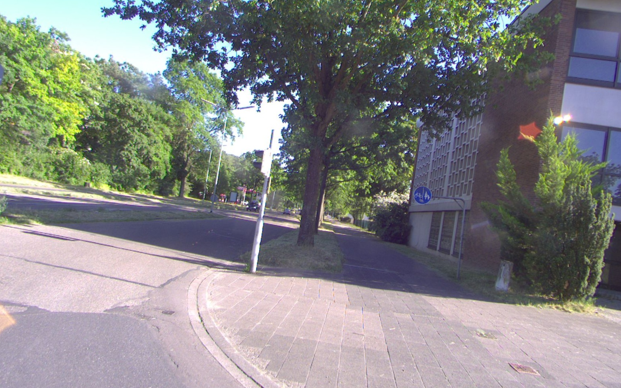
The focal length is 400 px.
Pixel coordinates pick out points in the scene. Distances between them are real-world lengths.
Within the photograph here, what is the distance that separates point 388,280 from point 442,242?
42.0ft

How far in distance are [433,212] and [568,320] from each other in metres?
17.4

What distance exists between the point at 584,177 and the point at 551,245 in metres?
1.87

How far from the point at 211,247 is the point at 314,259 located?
372cm

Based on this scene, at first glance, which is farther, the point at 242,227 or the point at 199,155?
the point at 199,155

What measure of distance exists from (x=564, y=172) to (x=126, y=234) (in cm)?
1268

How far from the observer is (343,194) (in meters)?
65.9

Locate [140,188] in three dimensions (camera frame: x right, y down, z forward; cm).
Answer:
(-2346, -70, 5523)

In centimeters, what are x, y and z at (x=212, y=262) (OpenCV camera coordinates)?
(-258, 174, 1046)

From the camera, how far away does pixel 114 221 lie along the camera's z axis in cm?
1557

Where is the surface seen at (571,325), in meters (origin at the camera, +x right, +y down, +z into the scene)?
(5.40, 2.62, 7.97)

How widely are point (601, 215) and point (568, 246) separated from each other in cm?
98

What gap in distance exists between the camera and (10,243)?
27.2 feet

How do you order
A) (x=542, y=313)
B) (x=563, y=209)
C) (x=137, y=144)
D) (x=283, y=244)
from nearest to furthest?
(x=542, y=313) < (x=563, y=209) < (x=283, y=244) < (x=137, y=144)

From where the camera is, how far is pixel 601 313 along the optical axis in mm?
9562

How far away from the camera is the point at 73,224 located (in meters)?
13.1

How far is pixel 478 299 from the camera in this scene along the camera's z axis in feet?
31.6

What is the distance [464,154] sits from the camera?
21319 millimetres

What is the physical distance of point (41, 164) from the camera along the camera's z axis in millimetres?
42241

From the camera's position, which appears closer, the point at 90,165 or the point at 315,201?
the point at 315,201

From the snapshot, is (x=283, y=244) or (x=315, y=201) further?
(x=283, y=244)

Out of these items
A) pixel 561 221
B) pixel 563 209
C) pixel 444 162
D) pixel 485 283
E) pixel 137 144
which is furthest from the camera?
pixel 137 144

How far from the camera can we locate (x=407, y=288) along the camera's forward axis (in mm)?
10070
